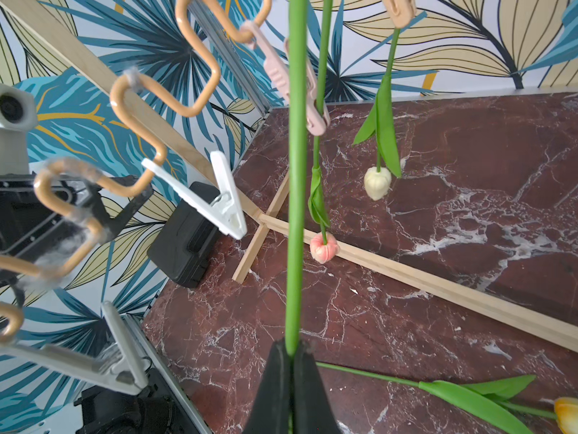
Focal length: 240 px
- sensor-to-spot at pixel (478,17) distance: 15.7 inches.
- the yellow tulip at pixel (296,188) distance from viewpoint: 2.8 inches.
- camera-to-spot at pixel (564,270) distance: 11.8 inches.
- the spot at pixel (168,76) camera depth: 24.6 inches.
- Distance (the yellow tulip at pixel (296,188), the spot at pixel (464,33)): 21.7 inches.
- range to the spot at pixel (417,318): 13.7 inches.
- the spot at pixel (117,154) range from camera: 22.7 inches.
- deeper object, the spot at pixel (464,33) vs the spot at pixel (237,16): The spot at pixel (237,16).
